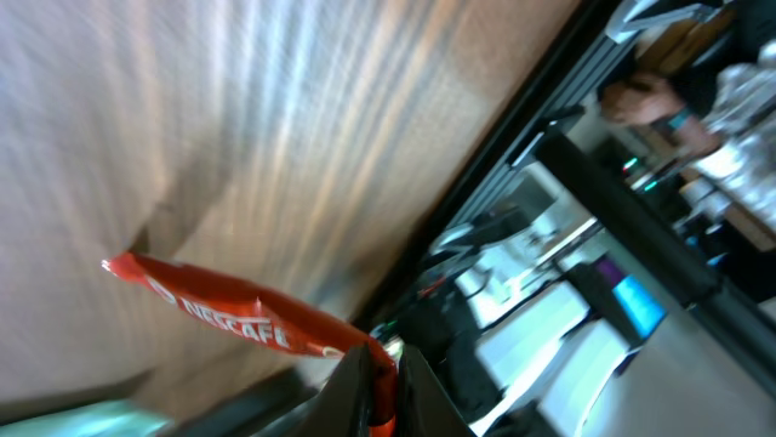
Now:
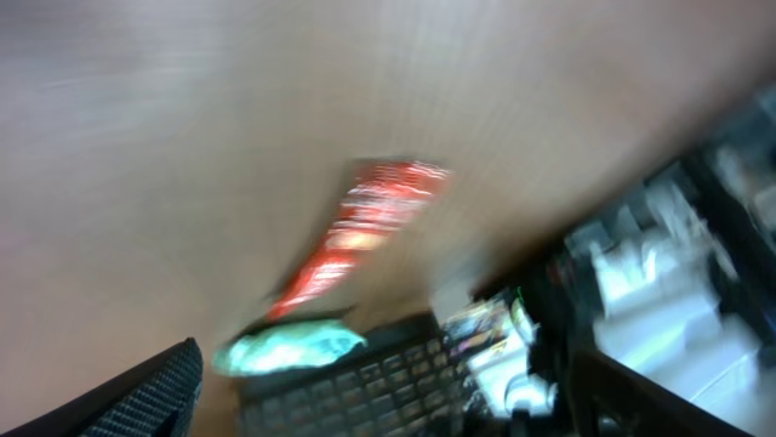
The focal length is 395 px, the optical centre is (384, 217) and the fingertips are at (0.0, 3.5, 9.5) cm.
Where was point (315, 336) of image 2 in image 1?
[68, 433]
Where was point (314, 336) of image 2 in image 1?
[65, 434]
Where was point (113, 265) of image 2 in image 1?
out of view
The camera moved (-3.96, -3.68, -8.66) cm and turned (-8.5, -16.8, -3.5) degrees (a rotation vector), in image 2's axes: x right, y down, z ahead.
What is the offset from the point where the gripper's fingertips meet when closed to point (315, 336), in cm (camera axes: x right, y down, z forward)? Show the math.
Same point in image 1: (68, 433)
Lens distortion: small
Without the rotation = (68, 433) rotated by (8.5, 16.8, 3.5) degrees = (229, 323)
Parallax in x = 229 - 315 = -86 px
Pixels from centre = 229 - 384 = -155 px
Depth = (focal length * move right - pixels from centre * move ahead) / parallax = (395 * (-3.96) - (-155) * (-8.66)) / (-86) = (-1564.2 - 1342.3) / (-86) = -2906.5 / (-86) = 33.8 cm
Right of the camera = (x - centre x) * depth / focal length = (315 - 384) * 33.8 / 395 = -5.9 cm
Down from the camera = (y - centre y) * depth / focal length = (336 - 217) * 33.8 / 395 = 10.2 cm
Offset = (right, down, depth) - fingertips = (-5.9, 10.2, 33.8) - (0.0, 3.5, 9.5) = (-5.9, 6.7, 24.3) cm
Between the fingers? no
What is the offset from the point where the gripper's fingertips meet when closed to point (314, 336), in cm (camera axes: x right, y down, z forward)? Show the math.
Same point in image 1: (65, 434)
Lens distortion: small
Without the rotation = (65, 434) rotated by (8.5, 16.8, 3.5) degrees = (227, 324)
Parallax in x = 227 - 314 = -87 px
Pixels from centre = 227 - 384 = -157 px
Depth = (focal length * move right - pixels from centre * move ahead) / parallax = (395 * (-3.96) - (-157) * (-8.66)) / (-87) = (-1564.2 - 1359.62) / (-87) = -2923.82 / (-87) = 33.6 cm
Right of the camera = (x - centre x) * depth / focal length = (314 - 384) * 33.6 / 395 = -6.0 cm
Down from the camera = (y - centre y) * depth / focal length = (336 - 217) * 33.6 / 395 = 10.1 cm
Offset = (right, down, depth) - fingertips = (-6.0, 10.1, 33.6) - (0.0, 3.5, 9.5) = (-6.0, 6.6, 24.1) cm
Between the fingers? no
